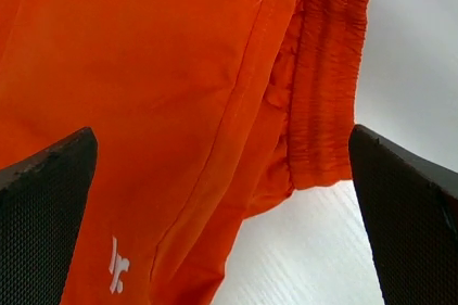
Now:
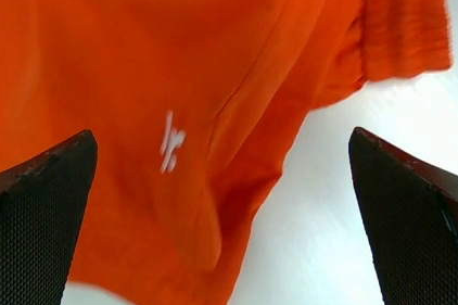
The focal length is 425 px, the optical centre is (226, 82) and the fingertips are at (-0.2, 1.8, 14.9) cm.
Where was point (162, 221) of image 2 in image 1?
out of view
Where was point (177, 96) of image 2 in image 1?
[121, 226]
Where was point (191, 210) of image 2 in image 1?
out of view
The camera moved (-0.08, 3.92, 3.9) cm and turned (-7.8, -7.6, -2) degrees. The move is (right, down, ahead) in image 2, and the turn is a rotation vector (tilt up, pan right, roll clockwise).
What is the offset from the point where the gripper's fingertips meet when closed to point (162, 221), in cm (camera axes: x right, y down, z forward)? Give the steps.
Same point in image 1: out of view, so can't triangulate
Estimated depth: about 25.1 cm
Right of the camera = (x - centre x) * depth / focal length = (162 - 226) * 25.1 / 425 = -3.8 cm
Down from the camera = (y - centre y) * depth / focal length = (221 - 82) * 25.1 / 425 = 8.2 cm
From the fingertips = (right, down, depth) - fingertips = (-3.8, 8.2, 25.1) - (-0.2, 1.8, 14.9) = (-3.6, 6.4, 10.2) cm
If I closed now, would that point be between the fingertips? no
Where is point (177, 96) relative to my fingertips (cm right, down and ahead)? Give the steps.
Same point in image 1: (121, 226)
Lens distortion: small
Corrected for the turn = (121, 226) rotated by (7.8, 7.6, 2) degrees = (178, 159)
Disparity in y = 159 - 96 = 63 px
Pixels from centre = 159 - 82 = 77 px
Depth = (focal length * move down - pixels from centre * move ahead) / disparity = (425 * 3.92 - 77 * 3.9) / 63 = (1666 - 300.3) / 63 = 1365.7 / 63 = 21.7 cm
Right of the camera = (x - centre x) * depth / focal length = (177 - 226) * 21.7 / 425 = -2.5 cm
Down from the camera = (y - centre y) * depth / focal length = (96 - 82) * 21.7 / 425 = 0.7 cm
From the fingertips = (right, down, depth) - fingertips = (-2.5, 0.7, 21.7) - (-0.2, 1.8, 14.9) = (-2.3, -1.1, 6.8) cm
If I closed now, would that point be between the fingertips? no
